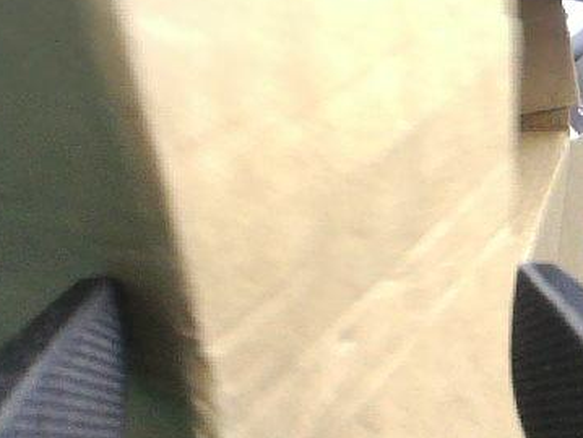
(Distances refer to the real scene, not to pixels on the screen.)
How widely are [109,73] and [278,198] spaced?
38 millimetres

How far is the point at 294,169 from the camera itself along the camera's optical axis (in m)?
0.132

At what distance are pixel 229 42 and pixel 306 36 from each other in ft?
0.064

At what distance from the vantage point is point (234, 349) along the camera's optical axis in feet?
0.412

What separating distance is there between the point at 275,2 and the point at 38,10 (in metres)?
0.036

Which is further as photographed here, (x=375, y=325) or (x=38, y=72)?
(x=375, y=325)

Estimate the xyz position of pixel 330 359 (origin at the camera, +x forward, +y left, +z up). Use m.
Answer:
(0.150, -0.007, -0.025)

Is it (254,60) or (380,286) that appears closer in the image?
(254,60)

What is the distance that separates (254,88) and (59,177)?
3.1 centimetres

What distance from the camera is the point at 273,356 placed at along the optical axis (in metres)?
0.135

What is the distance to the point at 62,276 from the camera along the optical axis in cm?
12.9

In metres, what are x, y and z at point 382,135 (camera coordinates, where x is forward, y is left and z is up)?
(0.154, -0.018, 0.016)

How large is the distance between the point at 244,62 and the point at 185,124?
0.59 inches

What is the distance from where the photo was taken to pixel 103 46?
99 millimetres

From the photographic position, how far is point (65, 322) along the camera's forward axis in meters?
0.104

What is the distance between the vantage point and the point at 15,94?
4.50 inches

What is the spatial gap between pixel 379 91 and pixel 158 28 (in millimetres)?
60

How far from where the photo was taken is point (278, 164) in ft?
0.418

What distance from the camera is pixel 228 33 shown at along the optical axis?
113 mm

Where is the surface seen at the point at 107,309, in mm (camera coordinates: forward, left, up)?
(113, 25, -12)

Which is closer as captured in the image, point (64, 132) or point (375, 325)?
point (64, 132)
